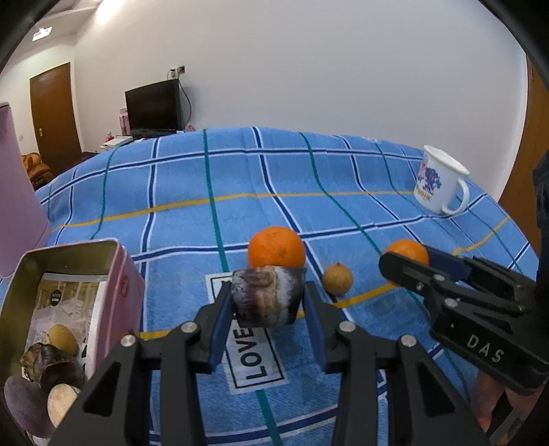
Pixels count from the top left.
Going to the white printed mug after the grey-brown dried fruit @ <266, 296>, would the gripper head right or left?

right

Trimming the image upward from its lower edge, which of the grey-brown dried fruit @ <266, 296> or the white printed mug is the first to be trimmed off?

the grey-brown dried fruit

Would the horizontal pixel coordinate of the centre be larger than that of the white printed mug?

no

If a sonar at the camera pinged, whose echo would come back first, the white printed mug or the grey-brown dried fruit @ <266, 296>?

the grey-brown dried fruit

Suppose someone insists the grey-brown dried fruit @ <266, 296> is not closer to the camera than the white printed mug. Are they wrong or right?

wrong

